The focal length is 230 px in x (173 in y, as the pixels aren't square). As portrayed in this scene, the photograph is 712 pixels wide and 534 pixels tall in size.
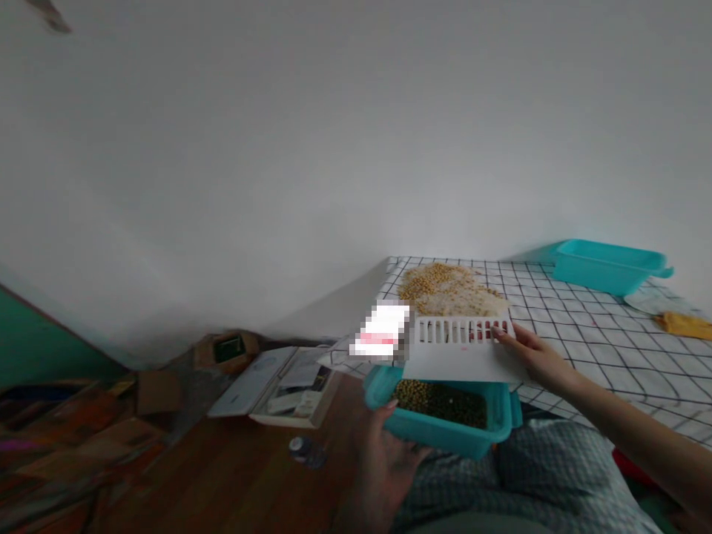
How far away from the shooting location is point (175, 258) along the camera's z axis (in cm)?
125.6

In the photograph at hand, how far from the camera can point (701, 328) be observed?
26.7cm

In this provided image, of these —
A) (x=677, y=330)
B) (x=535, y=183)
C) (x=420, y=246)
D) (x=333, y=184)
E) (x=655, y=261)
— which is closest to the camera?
(x=677, y=330)

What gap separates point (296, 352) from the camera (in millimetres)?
1167

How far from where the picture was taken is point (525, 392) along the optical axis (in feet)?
1.238

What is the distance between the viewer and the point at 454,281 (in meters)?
0.509

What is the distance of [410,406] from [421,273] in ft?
1.168

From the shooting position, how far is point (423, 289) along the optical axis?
1.640 ft

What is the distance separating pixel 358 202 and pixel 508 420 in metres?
0.792

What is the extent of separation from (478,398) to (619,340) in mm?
272

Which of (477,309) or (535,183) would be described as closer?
(477,309)

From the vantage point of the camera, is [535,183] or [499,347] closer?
[499,347]

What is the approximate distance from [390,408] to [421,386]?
0.152 m

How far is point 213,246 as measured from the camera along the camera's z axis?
1.166 m

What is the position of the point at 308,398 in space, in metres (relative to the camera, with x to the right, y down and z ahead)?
(-0.164, 0.651, 0.942)

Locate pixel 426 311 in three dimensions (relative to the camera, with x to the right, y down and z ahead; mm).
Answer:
(139, 118, 445)

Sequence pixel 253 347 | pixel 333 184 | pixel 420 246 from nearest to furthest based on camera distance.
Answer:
1. pixel 420 246
2. pixel 333 184
3. pixel 253 347

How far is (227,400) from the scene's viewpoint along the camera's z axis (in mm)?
1053

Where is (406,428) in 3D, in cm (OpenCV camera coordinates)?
(7.7, 32.4, 34.3)

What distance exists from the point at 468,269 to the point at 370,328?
13.31 inches

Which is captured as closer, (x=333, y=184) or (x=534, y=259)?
(x=534, y=259)

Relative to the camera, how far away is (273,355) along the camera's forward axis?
3.987ft

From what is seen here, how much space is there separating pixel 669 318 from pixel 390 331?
0.516m
